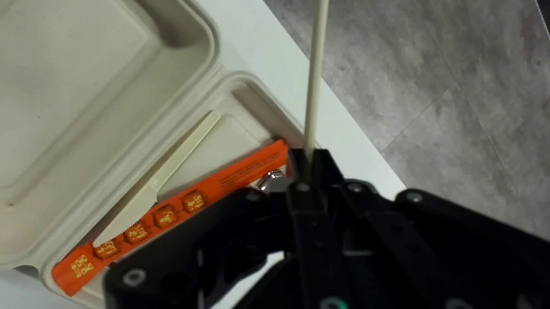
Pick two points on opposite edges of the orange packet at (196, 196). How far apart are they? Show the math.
Actual size ≈ 21.8 cm
Opposite edges: (56, 283), (284, 142)
Size in pixels = √((284 − 56)² + (283 − 142)²) = 268 px
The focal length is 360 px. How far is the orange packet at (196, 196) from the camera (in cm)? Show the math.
Depth = focal length × actual size ÷ size in pixels = 360 × 21.8 ÷ 268 = 29.3 cm
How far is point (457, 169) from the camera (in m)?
1.701
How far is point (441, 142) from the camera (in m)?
1.612
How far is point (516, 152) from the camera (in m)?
1.782
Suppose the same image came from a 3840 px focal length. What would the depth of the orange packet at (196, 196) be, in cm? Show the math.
Depth = focal length × actual size ÷ size in pixels = 3840 × 21.8 ÷ 268 = 312.4 cm
